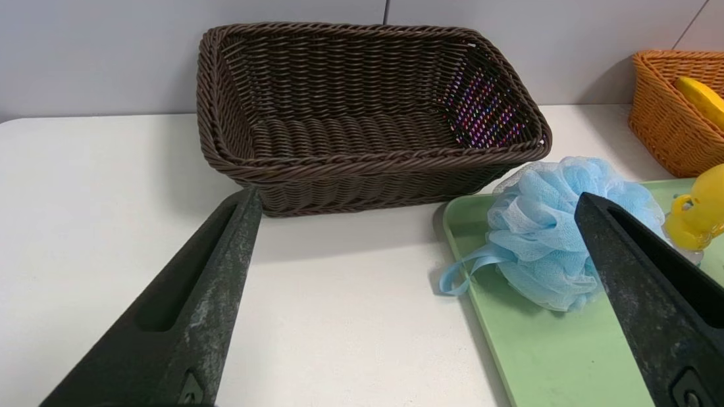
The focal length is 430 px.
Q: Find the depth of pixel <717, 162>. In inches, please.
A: 18.0 inches
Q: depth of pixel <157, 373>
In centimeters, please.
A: 6.7 centimeters
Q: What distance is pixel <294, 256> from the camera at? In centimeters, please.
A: 37.7 centimeters
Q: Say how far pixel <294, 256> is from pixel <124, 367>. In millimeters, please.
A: 310 millimeters
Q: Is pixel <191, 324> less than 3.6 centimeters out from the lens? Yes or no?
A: no
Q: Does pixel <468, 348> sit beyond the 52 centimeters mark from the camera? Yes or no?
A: no
